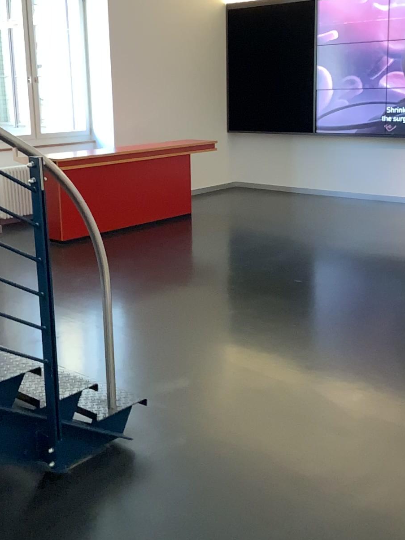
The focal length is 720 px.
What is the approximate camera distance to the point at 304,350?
14.3 feet

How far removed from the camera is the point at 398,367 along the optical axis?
13.4 ft

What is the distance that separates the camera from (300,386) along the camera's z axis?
12.7ft

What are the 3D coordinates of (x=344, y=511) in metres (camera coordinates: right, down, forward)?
(0.54, 0.91, 2.81)

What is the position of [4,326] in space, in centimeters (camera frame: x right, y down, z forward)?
(-73, 21, 266)

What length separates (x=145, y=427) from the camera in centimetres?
347

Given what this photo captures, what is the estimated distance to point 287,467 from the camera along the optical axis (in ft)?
10.2

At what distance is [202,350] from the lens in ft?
14.4

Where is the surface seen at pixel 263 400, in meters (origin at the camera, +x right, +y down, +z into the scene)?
(0.31, 0.66, 3.73)

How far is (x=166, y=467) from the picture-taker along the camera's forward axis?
3.12m

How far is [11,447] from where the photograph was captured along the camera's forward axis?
2.81 meters

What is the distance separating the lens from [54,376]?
2.96 metres
